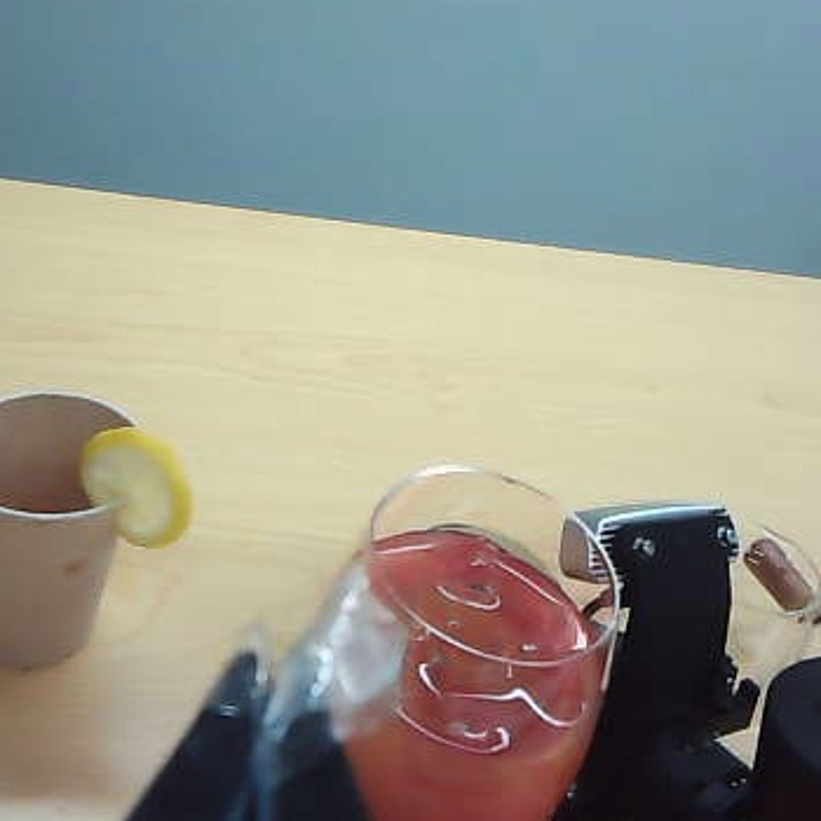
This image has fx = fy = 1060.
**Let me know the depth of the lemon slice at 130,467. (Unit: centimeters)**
around 39 centimeters

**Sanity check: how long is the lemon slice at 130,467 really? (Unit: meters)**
around 0.05 meters

